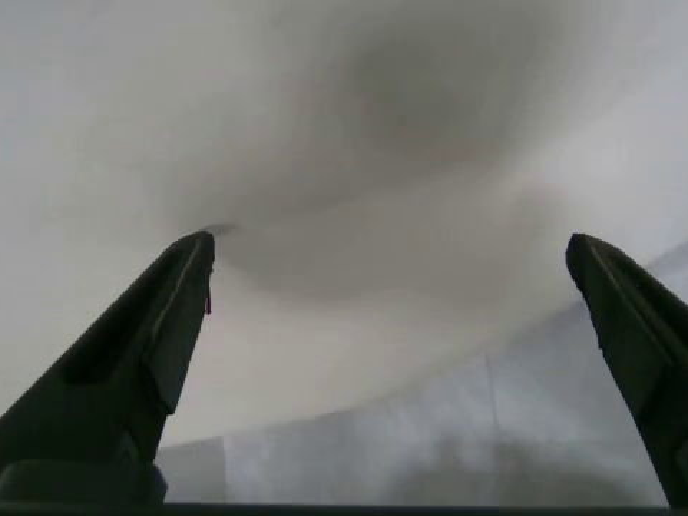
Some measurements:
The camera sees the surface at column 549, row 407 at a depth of 60.5 centimeters.
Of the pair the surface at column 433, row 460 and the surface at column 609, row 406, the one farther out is the surface at column 433, row 460.
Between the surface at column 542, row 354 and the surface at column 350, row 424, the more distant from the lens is the surface at column 350, row 424.
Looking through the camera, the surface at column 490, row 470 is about 64.2 centimeters away.
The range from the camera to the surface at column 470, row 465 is 66.0 centimeters.
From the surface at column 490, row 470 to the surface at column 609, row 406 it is 18.5 centimeters.
